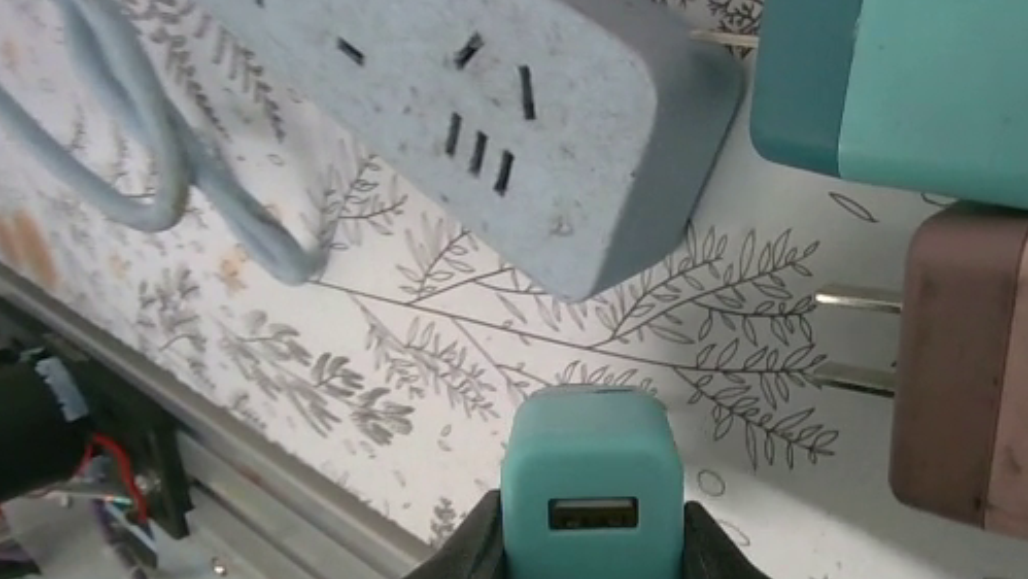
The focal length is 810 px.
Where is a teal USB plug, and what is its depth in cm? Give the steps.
Pixel: (592, 466)
Edges: (505, 542), (680, 542)
Apparent size = 680 - 505 = 175 px
Physical size ≈ 2.5 cm
Depth = focal length × physical size / apparent size = 810 × 2.5 / 175 = 11.6 cm
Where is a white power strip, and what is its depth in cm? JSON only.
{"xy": [540, 97], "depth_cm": 12.3}
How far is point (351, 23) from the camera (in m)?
0.143
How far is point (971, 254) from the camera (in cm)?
9.4
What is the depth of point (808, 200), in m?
0.132
